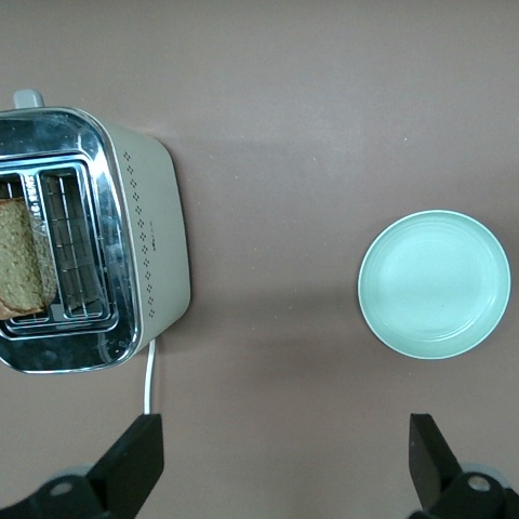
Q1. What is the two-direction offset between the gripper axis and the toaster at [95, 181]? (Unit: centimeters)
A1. left by 18.6 cm, up by 11.8 cm

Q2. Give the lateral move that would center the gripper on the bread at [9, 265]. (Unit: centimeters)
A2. left by 25.8 cm

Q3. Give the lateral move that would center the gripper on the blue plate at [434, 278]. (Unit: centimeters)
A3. right by 17.1 cm

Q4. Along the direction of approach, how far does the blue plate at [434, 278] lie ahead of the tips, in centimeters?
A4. 40.0 cm

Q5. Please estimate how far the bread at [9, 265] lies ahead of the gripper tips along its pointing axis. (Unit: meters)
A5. 0.206 m

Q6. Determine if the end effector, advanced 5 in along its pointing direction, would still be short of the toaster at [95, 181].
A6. yep

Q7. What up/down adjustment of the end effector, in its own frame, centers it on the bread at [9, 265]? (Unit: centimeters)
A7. up by 4.3 cm

